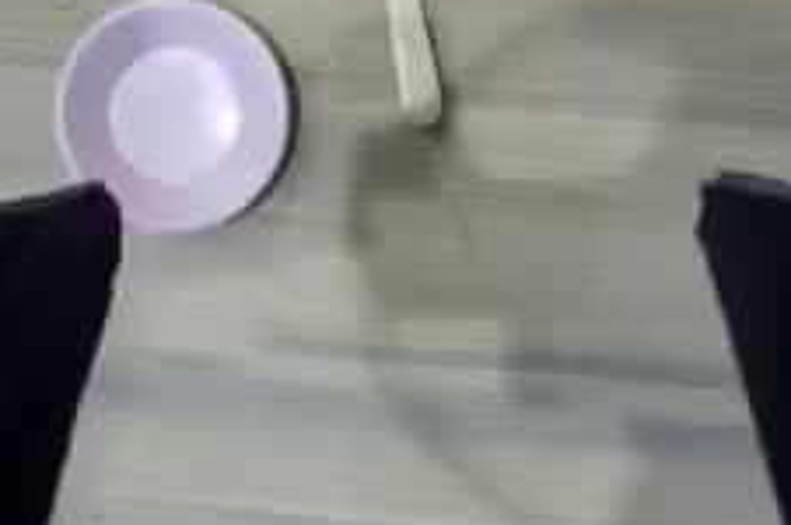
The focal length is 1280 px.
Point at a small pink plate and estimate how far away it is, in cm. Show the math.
Location: (169, 82)
Edges: (57, 113), (288, 113)
Size in the image = 288 - 57 = 231 px
Real size: about 7.8 cm
Depth = focal length * real size / size in the image = 1280 * 7.8 / 231 = 43.2 cm
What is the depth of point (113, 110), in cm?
43.5
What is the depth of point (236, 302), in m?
0.441
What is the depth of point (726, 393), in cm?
42.9
